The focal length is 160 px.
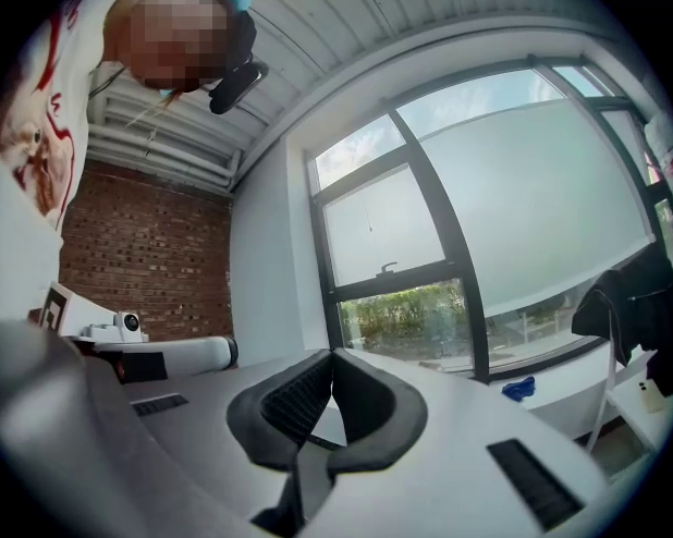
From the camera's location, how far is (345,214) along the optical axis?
4.092 ft

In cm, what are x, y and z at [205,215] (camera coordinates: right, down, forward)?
(-152.5, -62.3, 156.1)

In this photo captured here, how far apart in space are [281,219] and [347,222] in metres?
0.508

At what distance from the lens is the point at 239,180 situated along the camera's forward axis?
1.810m

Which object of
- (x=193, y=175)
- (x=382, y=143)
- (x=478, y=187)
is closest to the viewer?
(x=478, y=187)

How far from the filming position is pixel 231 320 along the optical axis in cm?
157.8

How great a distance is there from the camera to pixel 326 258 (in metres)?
1.256

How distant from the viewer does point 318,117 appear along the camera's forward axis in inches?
46.71

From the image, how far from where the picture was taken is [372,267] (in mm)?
1086

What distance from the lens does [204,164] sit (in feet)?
4.123

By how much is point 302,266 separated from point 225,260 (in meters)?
1.189

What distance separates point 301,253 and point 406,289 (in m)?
0.739

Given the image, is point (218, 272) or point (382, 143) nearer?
point (382, 143)

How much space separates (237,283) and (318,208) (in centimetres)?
110.0

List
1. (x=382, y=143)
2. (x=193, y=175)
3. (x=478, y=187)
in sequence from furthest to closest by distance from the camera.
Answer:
(x=193, y=175) > (x=382, y=143) > (x=478, y=187)

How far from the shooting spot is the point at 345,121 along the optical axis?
1275 millimetres

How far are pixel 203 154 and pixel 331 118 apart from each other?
5.258 feet

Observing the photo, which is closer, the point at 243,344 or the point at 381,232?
the point at 381,232

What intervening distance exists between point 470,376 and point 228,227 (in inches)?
102.76

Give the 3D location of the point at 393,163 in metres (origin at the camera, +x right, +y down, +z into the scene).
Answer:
(0.407, -0.747, 1.017)

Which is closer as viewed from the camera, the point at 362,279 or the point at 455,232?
the point at 455,232

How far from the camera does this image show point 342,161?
4.393 ft

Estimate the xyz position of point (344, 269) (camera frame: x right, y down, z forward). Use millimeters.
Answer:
(60, 4, 1209)
